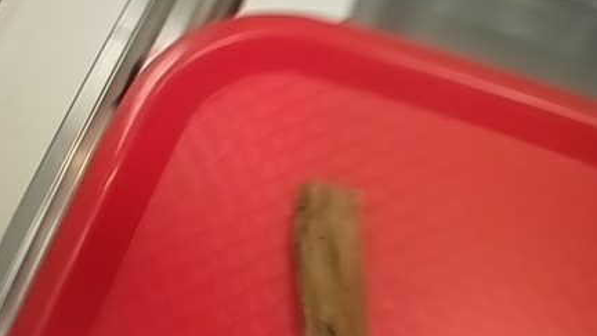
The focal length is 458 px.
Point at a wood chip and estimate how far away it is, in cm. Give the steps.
Position in the image: (330, 277)
Opposite edges: (296, 287), (364, 282)
Apparent size = √((364 - 296)² + (287 - 282)²) = 68 px
Physical size ≈ 2.3 cm
Distance from the camera = focal length · physical size / apparent size = 458 · 2.3 / 68 = 15.5 cm
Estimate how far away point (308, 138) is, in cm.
17.4
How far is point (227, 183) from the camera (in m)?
0.169
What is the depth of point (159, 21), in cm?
19.6
